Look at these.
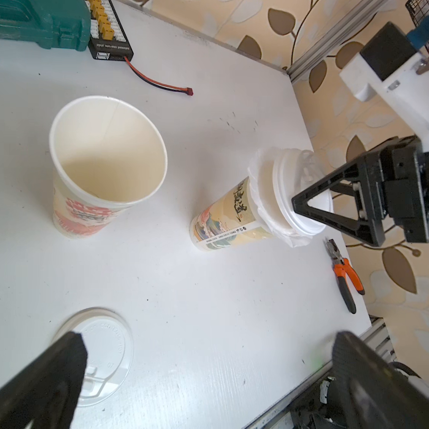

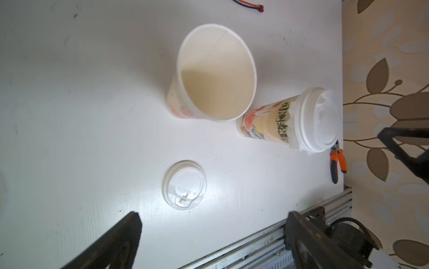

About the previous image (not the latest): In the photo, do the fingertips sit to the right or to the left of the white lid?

right

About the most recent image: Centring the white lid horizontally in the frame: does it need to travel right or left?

left

